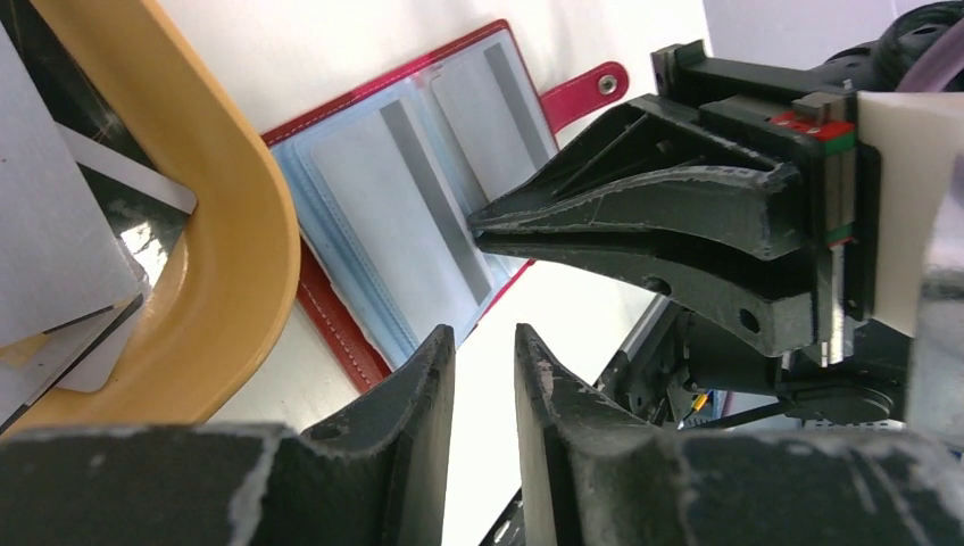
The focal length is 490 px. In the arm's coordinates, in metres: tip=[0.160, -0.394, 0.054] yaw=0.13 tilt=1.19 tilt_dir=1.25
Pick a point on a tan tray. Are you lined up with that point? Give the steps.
Tan tray: pixel (218, 304)
Where the gripper would land if it went straight down: (408, 335)
Gap right in the image ≈ -0.063 m
Gap up in the image ≈ 0.009 m
Image right, in the arm's axes = (cos(yaw), sin(yaw)) = (cos(0.13), sin(0.13)) = (0.992, 0.130)
Image up, in the arm's axes = (-sin(yaw), cos(yaw)) = (-0.130, 0.992)
Move = gap right × image right + gap up × image up = -0.063 × (0.992, 0.130) + 0.009 × (-0.130, 0.992) = (-0.064, 0.001) m
Target = tip + move = (0.160, -0.394) + (-0.064, 0.001) = (0.096, -0.393) m
Length of the move = √((-0.064)² + 0.001²) = 0.064 m
Lined up (within 0.02 m)? 0.064 ≥ 0.02, so no
